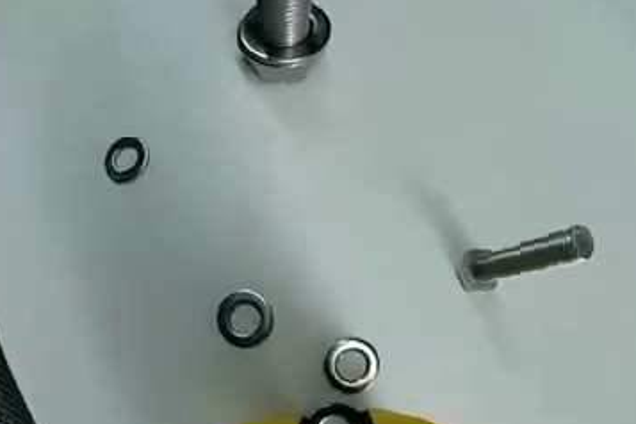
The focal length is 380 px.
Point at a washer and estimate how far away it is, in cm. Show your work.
Position in the image: (239, 300)
Opposite edges: (225, 338), (264, 298)
Apparent span = √((264 - 225)² + (338 - 298)²) = 56 px
Actual span ≈ 1.9 cm
Distance = focal length × actual span / apparent span = 380 × 1.9 / 56 = 12.9 cm
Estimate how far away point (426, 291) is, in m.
0.132
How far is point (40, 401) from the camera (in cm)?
11.6
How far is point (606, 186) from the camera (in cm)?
14.7
